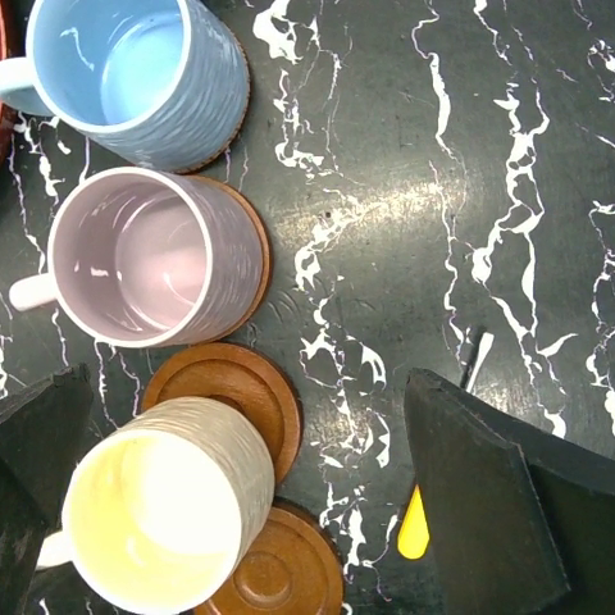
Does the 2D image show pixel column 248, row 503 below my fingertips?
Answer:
Yes
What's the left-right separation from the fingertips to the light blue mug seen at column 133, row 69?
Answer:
0.074 m to the left
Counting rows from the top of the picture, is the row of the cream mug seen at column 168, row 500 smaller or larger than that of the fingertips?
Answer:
Larger
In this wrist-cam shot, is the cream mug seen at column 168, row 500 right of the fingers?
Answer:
No
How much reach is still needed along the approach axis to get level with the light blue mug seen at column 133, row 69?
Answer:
Around 0.249 m
